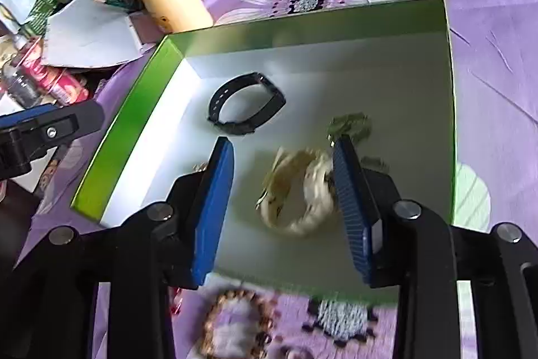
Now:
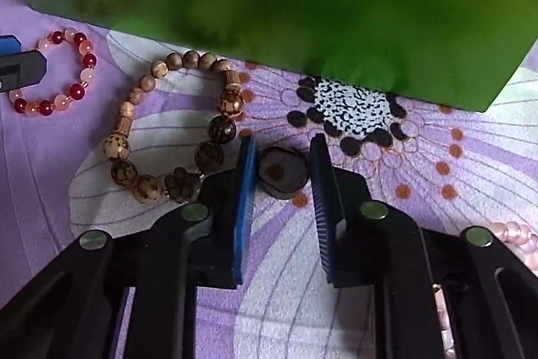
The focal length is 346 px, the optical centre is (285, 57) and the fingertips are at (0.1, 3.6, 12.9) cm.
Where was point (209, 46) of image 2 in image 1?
[249, 280]
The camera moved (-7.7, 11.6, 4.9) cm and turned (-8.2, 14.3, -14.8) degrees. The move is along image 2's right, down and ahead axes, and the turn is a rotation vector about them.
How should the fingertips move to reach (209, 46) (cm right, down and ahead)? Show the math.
Same point in image 1: (249, 280)
Lens distortion: too large to triangulate
Estimated depth ~ 15.8 cm
Right of the camera = (x - centre x) * depth / focal length = (209 - 285) * 15.8 / 346 = -3.5 cm
Down from the camera = (y - centre y) * depth / focal length = (46 - 57) * 15.8 / 346 = -0.5 cm
From the fingertips = (right, down, depth) - fingertips = (-3.5, -0.5, 15.8) - (0.1, 3.6, 12.9) = (-3.6, -4.1, 2.9) cm
Would the fingertips close on that exact spot? no
